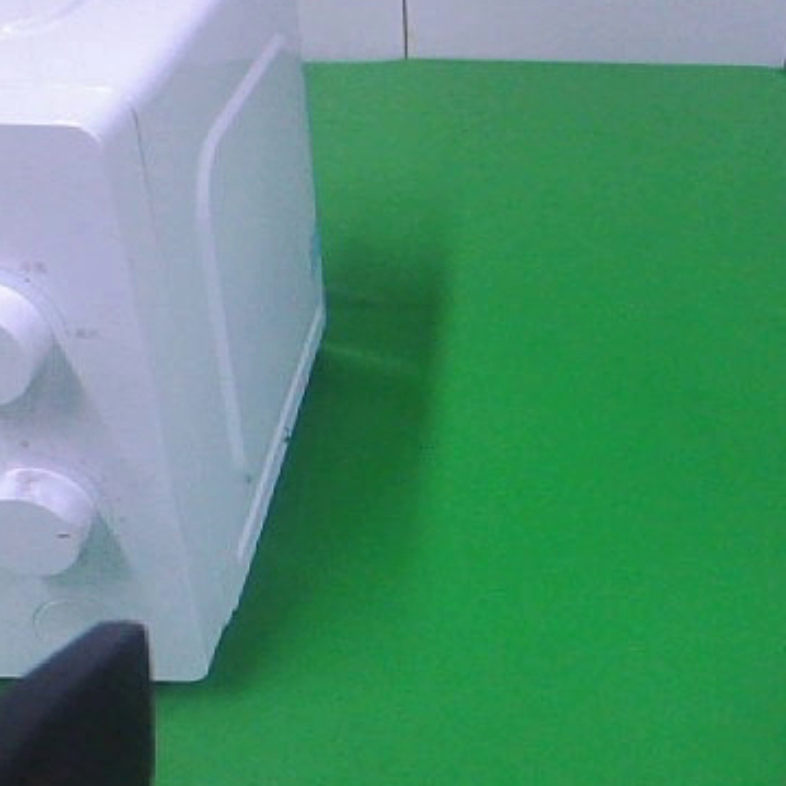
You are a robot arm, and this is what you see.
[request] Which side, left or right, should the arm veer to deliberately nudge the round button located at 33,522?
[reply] Left
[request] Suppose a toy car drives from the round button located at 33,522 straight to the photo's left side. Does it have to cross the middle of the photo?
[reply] No
